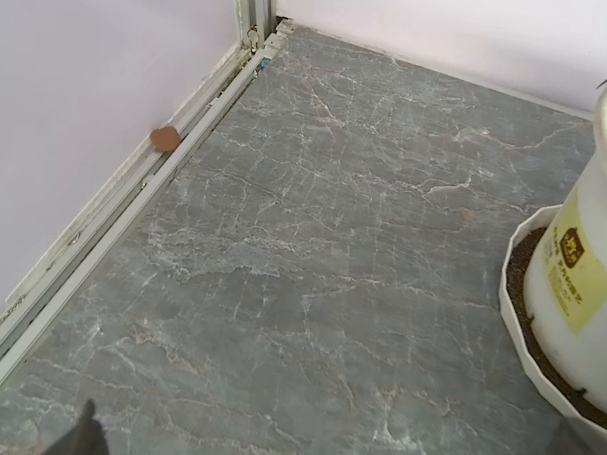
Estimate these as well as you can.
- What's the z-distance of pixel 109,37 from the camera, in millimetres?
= 340
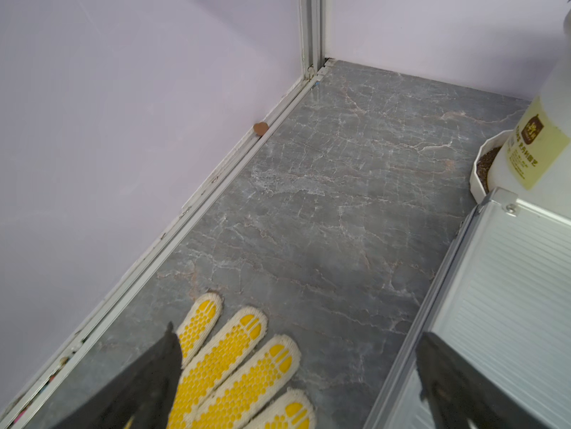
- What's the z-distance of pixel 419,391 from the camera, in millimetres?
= 127
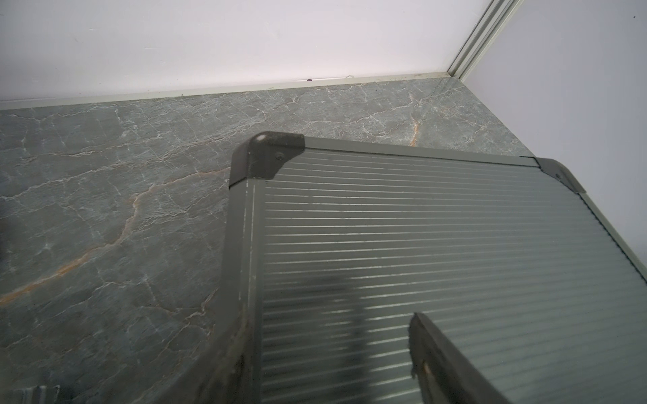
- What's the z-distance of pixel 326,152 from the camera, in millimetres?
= 162
